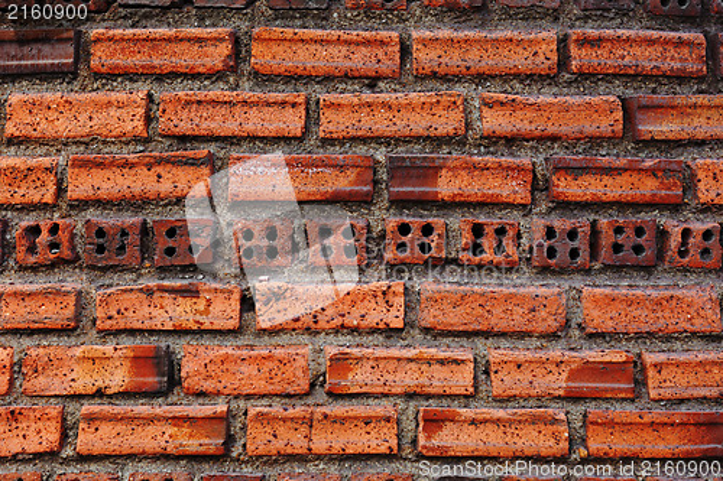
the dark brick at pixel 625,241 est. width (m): 0.073
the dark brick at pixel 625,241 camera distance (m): 0.779
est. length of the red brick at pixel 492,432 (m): 0.171
